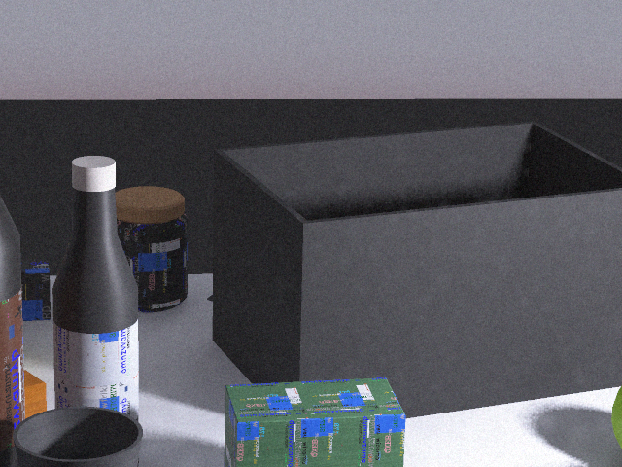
The jar near (155,244) is it farther from camera than the bottle near (95,301)?
Answer:
yes
Depth estimate for pixel (431,118), please. (in metres)
Answer:
5.85 meters
What is the depth value of pixel (188,384), in metres?
Answer:
1.50 meters
Along the viewing direction, how far away is pixel (172,224), in metres?
Answer:
1.63 meters
How far away does pixel (177,415) sit from the point where this was shot, in metres?
Answer:
1.45 meters
distance from camera to pixel (433,273), in metres?
Answer:
1.42 meters
What depth does the camera see pixel (327,377) at, in metres?
Answer:
1.41 meters
